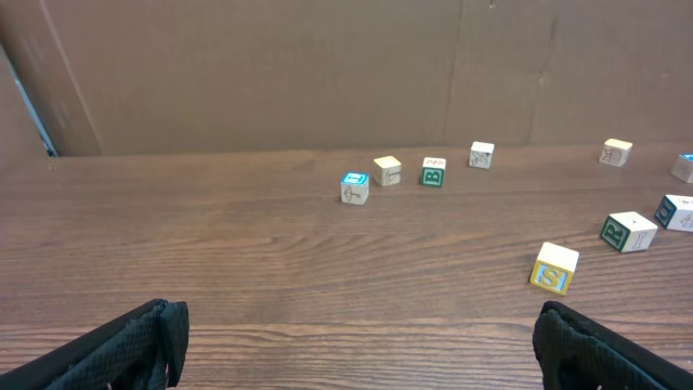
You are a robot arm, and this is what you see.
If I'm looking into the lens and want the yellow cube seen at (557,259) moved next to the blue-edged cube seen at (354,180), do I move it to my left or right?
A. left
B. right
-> B.
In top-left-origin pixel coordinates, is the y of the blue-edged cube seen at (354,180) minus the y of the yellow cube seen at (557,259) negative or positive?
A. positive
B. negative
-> B.
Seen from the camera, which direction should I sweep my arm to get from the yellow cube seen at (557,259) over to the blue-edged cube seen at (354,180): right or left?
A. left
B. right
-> A.
